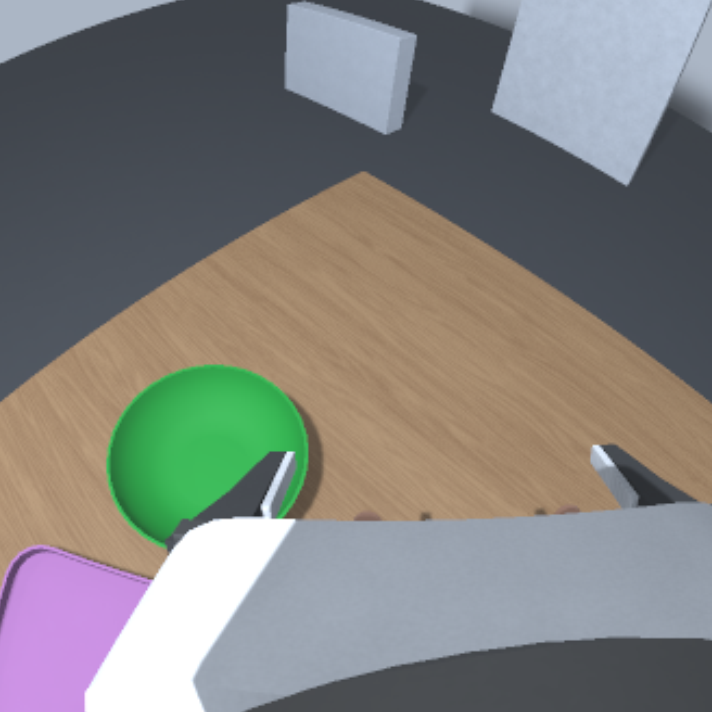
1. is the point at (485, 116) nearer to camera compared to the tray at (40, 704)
No.
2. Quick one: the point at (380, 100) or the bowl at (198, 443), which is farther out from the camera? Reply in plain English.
Between the bowl at (198, 443) and the point at (380, 100), the object deeper in the scene is the point at (380, 100).
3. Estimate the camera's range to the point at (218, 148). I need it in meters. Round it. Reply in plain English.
In this image, the depth of the point at (218, 148) is roughly 2.04 m.
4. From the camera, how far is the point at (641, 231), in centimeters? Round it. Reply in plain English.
The estimated depth of the point at (641, 231) from the camera is 195 cm.
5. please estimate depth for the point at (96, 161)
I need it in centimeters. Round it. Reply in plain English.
The depth of the point at (96, 161) is 196 cm.
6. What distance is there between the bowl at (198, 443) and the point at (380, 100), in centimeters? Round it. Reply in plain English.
The direct distance between the bowl at (198, 443) and the point at (380, 100) works out to 206 cm.
